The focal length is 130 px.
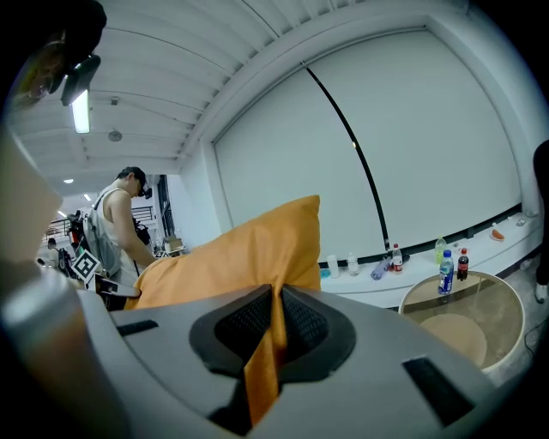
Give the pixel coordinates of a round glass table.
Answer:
[463,318]

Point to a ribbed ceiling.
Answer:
[172,69]

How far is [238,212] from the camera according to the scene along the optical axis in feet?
5.795

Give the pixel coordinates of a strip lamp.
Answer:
[81,112]

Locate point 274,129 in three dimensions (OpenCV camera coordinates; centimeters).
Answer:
(-1.6, -100.8, 123.1)

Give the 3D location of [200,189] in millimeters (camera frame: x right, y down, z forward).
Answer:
(-1216, -521, 1862)

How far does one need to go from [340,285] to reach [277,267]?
107.0 centimetres

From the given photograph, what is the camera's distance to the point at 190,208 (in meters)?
2.209

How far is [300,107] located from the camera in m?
1.027

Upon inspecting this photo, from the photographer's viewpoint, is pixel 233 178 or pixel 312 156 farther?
pixel 233 178

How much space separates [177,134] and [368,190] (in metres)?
2.792

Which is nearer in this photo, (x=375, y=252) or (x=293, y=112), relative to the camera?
(x=375, y=252)

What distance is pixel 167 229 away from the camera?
4584 millimetres

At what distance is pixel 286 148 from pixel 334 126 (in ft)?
1.627

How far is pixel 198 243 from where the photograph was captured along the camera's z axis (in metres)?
2.207

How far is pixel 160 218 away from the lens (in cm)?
497.6

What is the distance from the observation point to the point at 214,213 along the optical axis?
5.589ft

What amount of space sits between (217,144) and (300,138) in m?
1.449

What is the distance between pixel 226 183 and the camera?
1.800 m

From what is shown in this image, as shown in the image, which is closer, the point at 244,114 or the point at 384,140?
the point at 384,140
